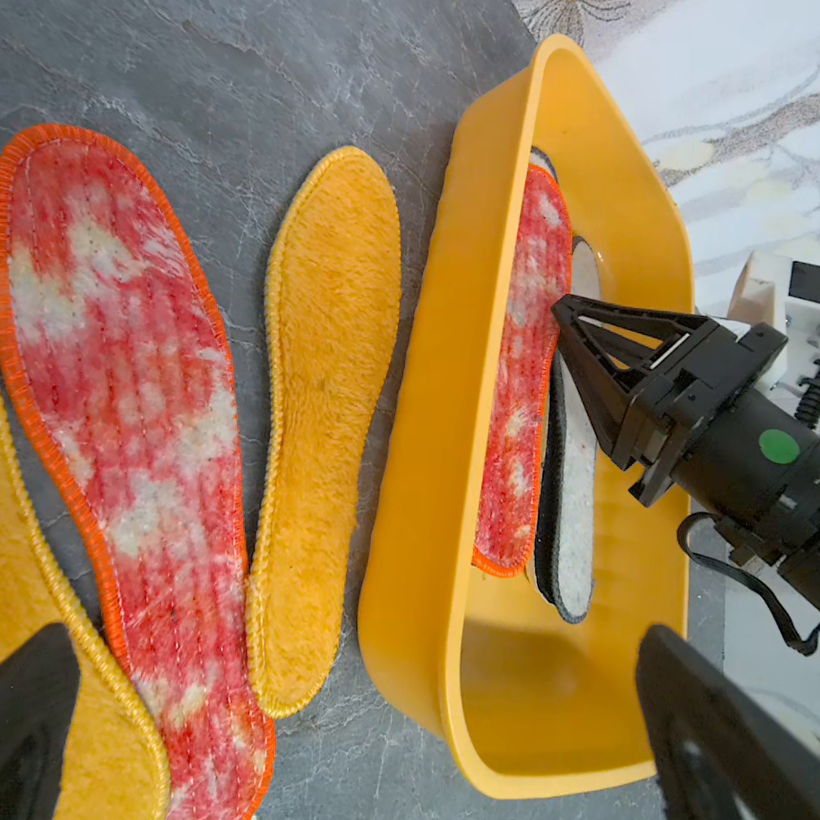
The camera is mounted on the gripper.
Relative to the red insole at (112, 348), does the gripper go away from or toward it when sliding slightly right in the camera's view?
away from
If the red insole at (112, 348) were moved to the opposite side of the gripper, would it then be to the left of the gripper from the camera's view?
no
